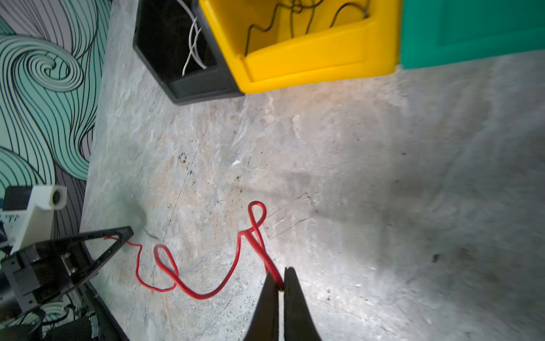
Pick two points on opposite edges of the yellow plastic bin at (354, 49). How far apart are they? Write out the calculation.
Real size ≈ 12.0 cm
Edges: (219, 47), (398, 47)
Size in the image = 398 - 219 = 179 px
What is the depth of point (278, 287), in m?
0.085
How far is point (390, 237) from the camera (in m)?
0.126
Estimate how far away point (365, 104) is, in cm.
14.3
